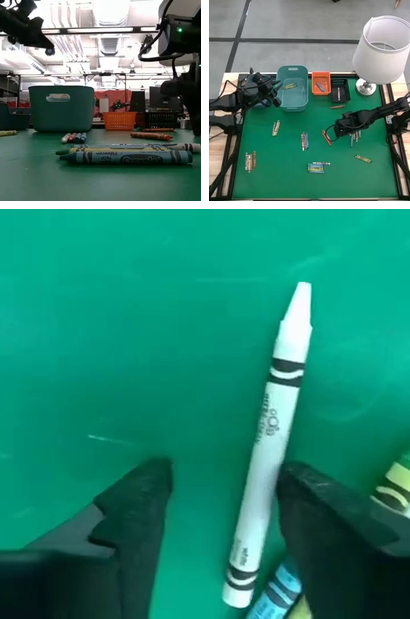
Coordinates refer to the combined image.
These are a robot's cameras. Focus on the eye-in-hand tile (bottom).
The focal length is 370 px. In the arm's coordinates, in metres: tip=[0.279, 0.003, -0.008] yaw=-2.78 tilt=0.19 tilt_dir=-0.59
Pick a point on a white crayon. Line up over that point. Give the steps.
White crayon: at (268, 425)
Going straight down, the gripper lands at: (229, 472)
Error right in the image ≈ 0.010 m
Error up in the image ≈ 0.015 m
Image right, in the arm's axes = (cos(yaw), sin(yaw)) = (cos(-2.78), sin(-2.78)) = (-0.935, -0.354)
Image up, in the arm's axes = (-sin(yaw), cos(yaw)) = (0.354, -0.935)
Move = error right × image right + error up × image up = 0.010 × (-0.935, -0.354) + 0.015 × (0.354, -0.935) = (-0.004, -0.018) m
New position = tip + move = (0.279, 0.003) + (-0.004, -0.018) = (0.275, -0.015) m
Distance to move = √((-0.004)² + (-0.018)²) = 0.018 m
Lined up before the move (within 0.02 m)? 0.018 < 0.02, so yes
